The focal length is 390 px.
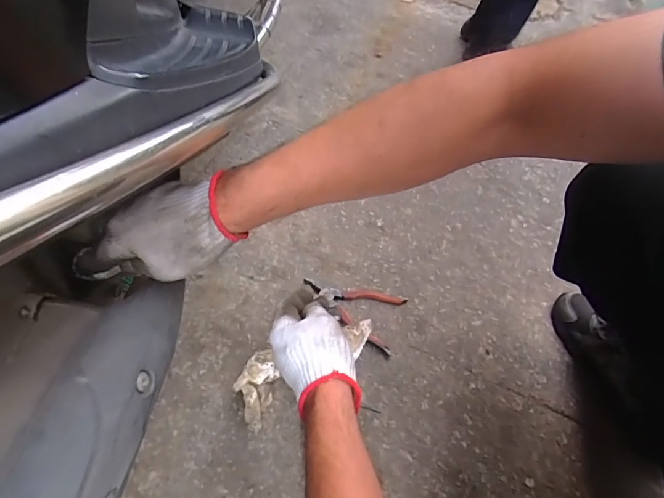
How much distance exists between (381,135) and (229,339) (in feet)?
1.527

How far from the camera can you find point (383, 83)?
51.27 inches

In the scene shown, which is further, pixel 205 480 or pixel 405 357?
pixel 405 357

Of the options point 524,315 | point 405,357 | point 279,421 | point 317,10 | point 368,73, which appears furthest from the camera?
point 317,10

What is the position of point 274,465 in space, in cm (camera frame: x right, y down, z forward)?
(-7.8, 29.5, 53.7)

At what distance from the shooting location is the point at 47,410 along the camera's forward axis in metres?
0.250

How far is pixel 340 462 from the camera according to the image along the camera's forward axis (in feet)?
0.888

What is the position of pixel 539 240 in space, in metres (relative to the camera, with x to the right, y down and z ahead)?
(0.463, -0.019, 0.878)

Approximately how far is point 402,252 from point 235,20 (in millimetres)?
523

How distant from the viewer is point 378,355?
0.649 m

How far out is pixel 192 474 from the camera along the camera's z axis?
517 mm

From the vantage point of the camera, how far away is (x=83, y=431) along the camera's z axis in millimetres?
252

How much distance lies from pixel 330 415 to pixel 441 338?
1.410 ft

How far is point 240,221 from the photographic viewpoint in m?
0.310

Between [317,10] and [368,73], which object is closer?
[368,73]

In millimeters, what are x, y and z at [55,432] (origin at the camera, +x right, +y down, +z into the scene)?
(-171, 113, 243)

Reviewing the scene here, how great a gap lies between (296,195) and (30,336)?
225mm

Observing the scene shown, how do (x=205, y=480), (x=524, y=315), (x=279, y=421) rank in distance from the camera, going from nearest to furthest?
(x=205, y=480) < (x=279, y=421) < (x=524, y=315)

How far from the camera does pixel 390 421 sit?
0.589 metres

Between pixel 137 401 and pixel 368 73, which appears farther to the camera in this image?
pixel 368 73

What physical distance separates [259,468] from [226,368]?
0.151 meters

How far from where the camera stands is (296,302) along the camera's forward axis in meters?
0.442

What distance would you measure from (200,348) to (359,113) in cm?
48.0
